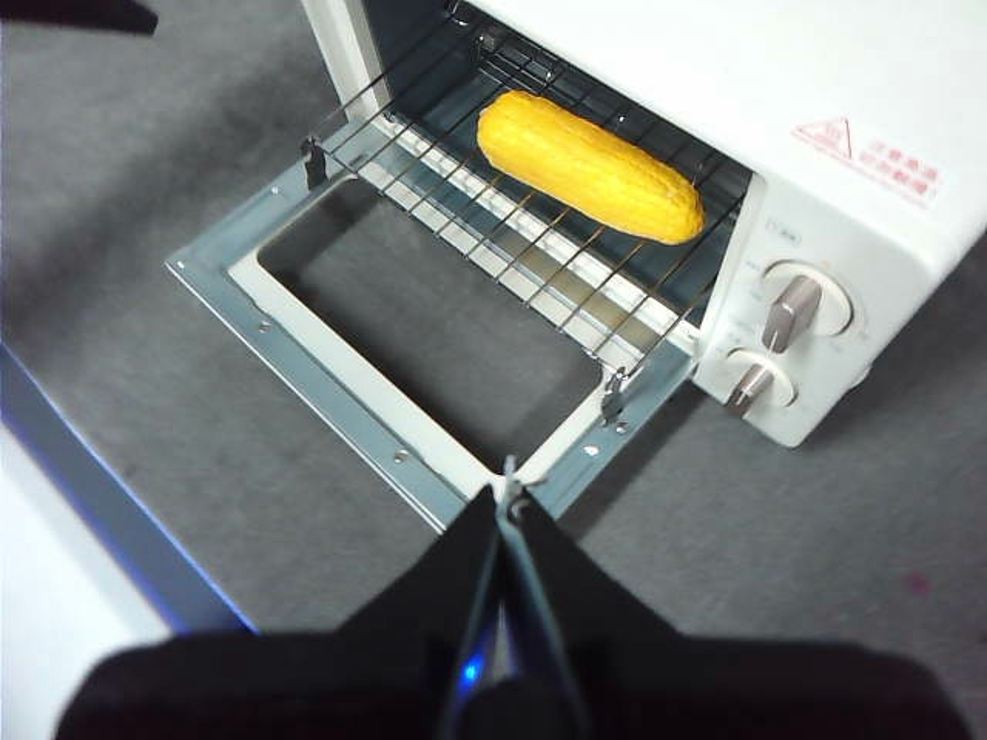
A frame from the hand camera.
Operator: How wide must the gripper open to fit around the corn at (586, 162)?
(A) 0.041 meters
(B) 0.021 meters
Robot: (A) 0.041 meters
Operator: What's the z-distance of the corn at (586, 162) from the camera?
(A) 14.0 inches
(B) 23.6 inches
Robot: (A) 14.0 inches
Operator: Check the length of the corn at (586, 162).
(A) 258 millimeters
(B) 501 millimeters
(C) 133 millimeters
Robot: (C) 133 millimeters
